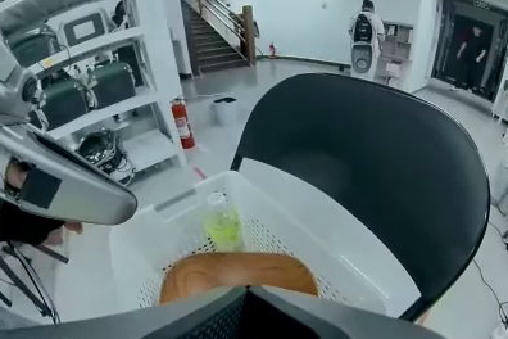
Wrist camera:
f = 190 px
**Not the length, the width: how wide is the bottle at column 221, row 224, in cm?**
About 5.9 cm.

